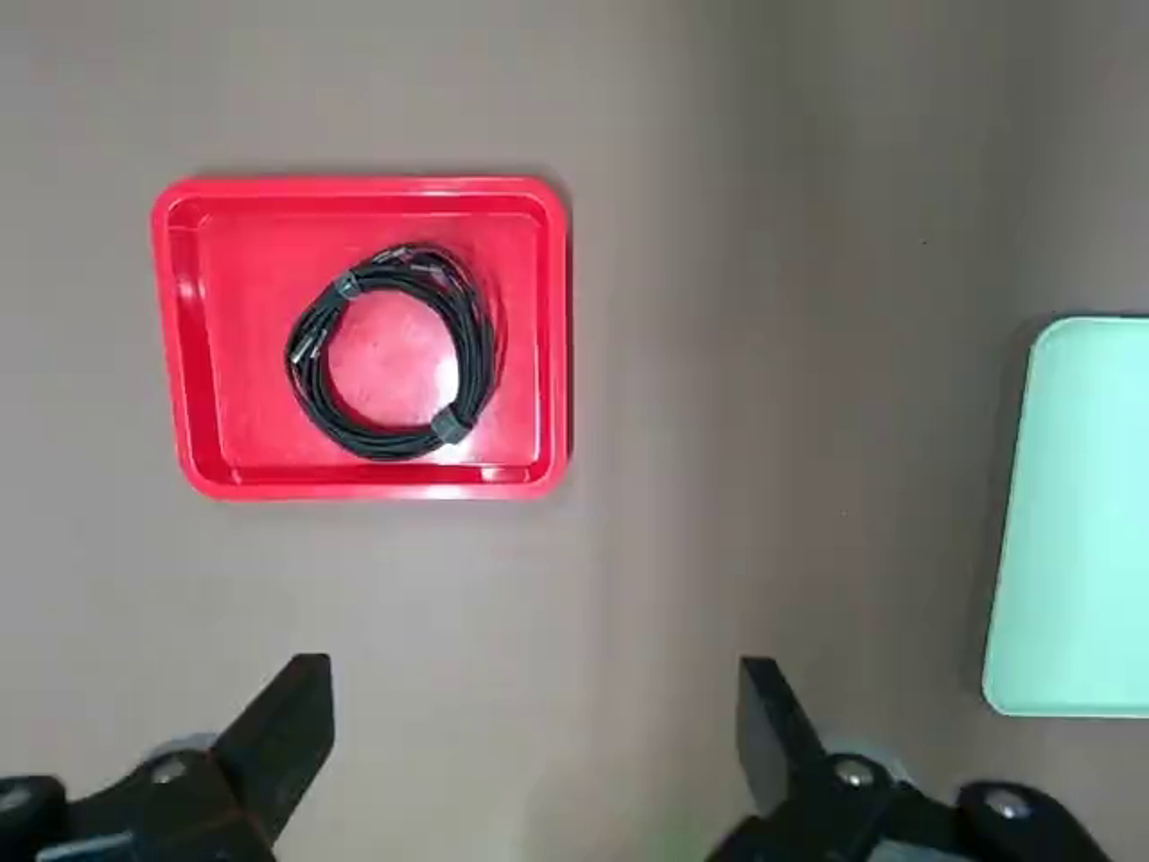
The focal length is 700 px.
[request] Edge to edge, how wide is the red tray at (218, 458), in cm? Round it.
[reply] 34 cm
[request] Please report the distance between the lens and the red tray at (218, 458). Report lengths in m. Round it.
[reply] 0.61 m
